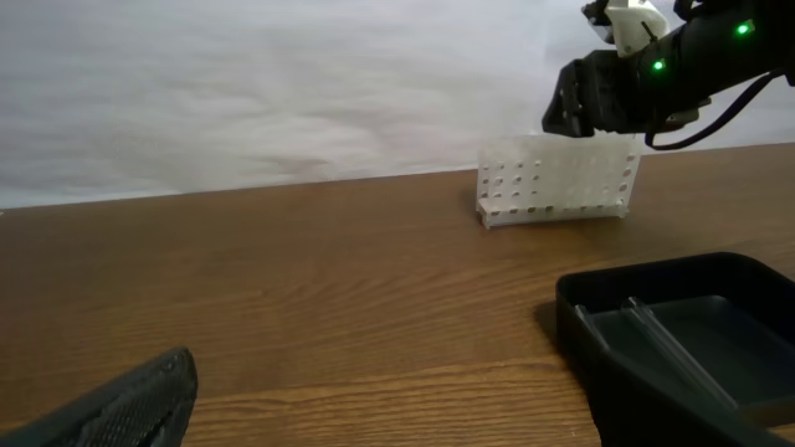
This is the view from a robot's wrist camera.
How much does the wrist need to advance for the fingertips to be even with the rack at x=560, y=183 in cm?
38.6 centimetres

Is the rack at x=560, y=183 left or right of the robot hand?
right

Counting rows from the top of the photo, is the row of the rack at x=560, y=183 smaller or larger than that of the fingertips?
smaller

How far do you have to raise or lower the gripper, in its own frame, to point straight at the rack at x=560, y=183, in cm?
down 9.3 centimetres

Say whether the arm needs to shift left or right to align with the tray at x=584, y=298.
right

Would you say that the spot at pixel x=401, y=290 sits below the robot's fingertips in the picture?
no

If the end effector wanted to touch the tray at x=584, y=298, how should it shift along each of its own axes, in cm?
right 15.5 centimetres, down 13.8 centimetres and forward 22.1 centimetres

